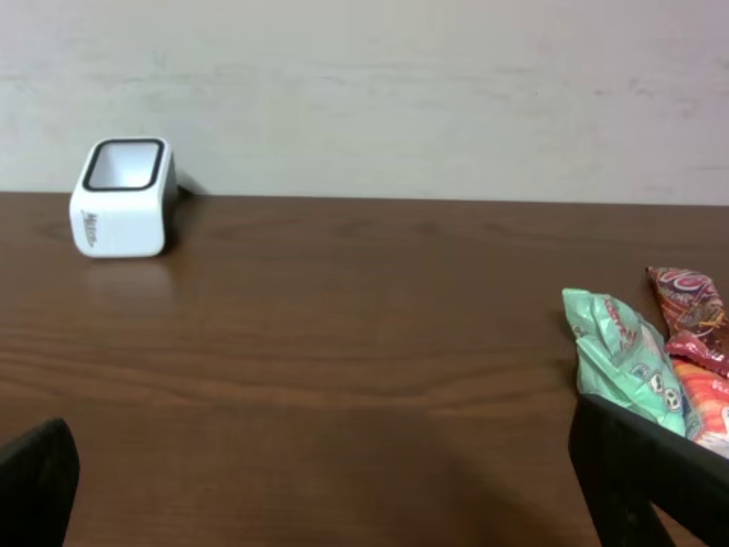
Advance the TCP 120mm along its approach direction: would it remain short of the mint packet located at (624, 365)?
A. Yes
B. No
A
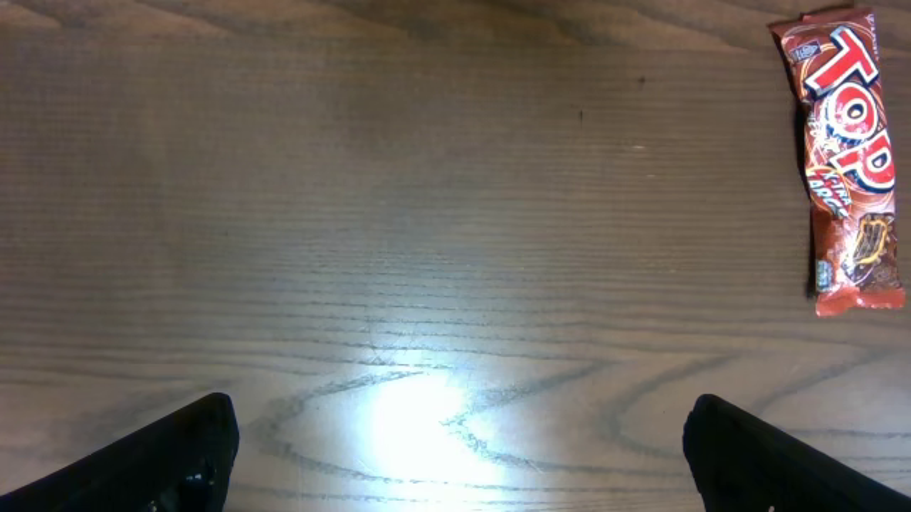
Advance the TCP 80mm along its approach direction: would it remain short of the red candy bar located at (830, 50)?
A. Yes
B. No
A
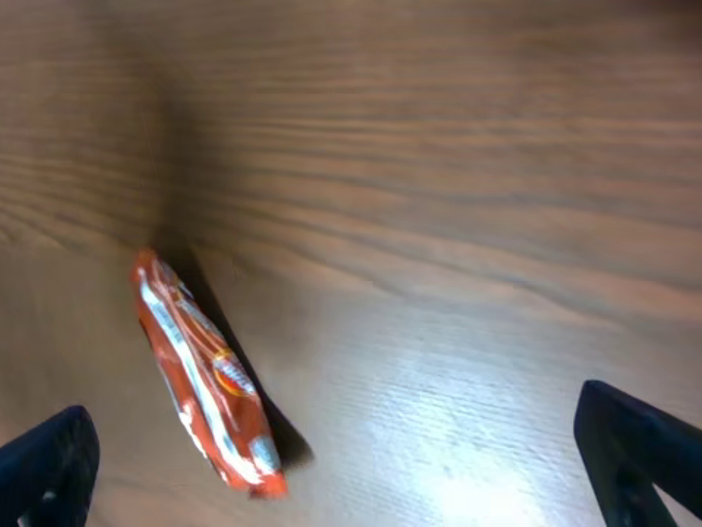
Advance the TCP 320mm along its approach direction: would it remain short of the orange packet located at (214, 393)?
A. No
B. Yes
A
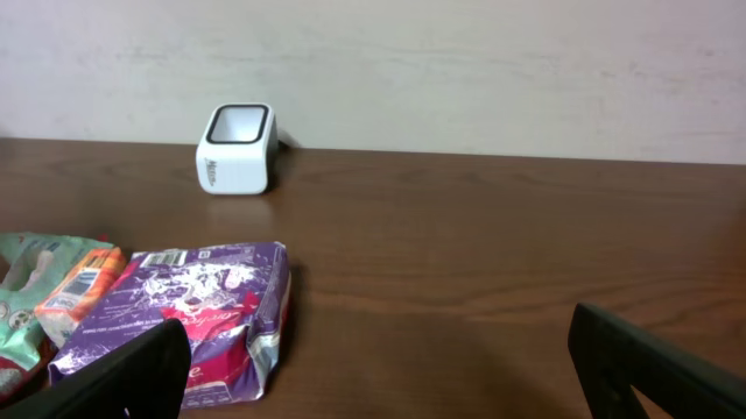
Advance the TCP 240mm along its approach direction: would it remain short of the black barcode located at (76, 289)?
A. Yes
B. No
B
